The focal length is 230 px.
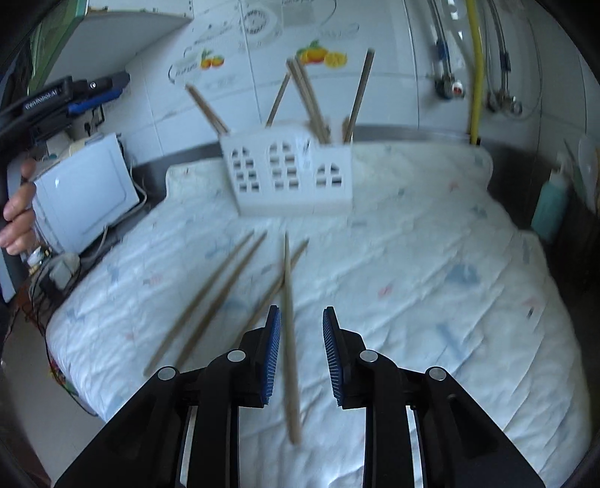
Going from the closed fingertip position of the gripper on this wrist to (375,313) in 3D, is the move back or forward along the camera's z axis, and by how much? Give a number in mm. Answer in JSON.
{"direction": "forward", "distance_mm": 68}

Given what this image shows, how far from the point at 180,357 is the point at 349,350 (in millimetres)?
174

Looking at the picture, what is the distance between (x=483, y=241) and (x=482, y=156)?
220 millimetres

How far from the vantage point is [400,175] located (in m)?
0.401

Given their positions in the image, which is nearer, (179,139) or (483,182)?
(483,182)

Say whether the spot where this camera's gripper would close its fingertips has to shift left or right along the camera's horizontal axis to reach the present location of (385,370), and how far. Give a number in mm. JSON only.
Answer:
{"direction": "right", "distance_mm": 28}

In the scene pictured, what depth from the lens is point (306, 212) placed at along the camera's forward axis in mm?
348

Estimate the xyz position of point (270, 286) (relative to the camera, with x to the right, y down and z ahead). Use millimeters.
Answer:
(-31, 33, 244)

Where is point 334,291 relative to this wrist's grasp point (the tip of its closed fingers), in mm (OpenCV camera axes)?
(34, 0, 97)

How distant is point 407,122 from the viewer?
0.367m

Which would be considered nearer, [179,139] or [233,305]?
[233,305]

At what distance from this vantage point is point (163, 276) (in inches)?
11.08

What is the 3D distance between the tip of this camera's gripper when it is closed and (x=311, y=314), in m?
0.082

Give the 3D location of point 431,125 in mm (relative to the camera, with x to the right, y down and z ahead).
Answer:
(264, -258, 352)

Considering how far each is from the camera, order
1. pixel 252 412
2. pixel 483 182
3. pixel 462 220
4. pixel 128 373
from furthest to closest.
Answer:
pixel 483 182, pixel 462 220, pixel 128 373, pixel 252 412

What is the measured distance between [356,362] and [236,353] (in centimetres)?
4.4

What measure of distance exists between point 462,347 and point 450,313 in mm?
37

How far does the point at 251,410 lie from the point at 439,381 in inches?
5.43

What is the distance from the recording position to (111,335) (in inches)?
8.06

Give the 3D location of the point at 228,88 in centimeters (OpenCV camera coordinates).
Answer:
(-15.8, -37.3, 39.9)

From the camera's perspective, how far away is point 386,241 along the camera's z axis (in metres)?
0.277

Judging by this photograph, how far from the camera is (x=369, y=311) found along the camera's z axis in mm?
201

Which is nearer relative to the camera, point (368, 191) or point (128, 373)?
point (128, 373)

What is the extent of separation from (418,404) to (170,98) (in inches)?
27.64

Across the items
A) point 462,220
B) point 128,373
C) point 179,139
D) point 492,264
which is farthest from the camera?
point 179,139

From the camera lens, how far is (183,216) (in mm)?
427

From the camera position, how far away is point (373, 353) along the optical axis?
77 millimetres
